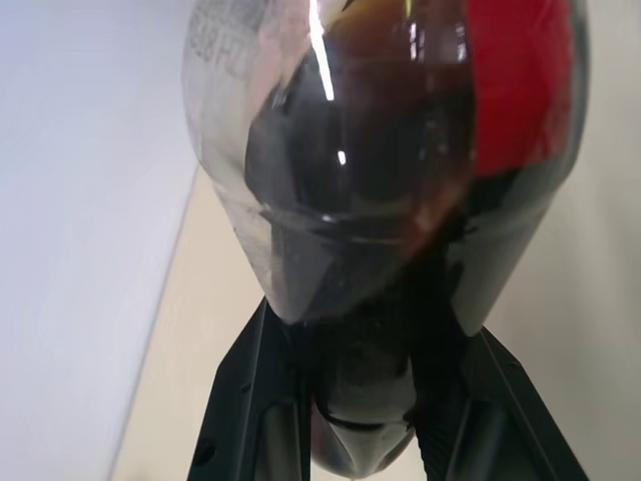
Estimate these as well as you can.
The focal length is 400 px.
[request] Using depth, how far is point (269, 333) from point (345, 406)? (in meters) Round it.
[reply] 0.02m
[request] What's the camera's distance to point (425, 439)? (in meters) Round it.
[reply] 0.07m
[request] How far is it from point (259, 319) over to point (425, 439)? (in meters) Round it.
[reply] 0.04m
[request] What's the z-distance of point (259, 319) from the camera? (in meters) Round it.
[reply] 0.07m
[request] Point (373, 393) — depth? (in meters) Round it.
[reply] 0.07m
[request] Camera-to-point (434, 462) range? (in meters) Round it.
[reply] 0.07m
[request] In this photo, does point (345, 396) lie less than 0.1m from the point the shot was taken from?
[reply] yep
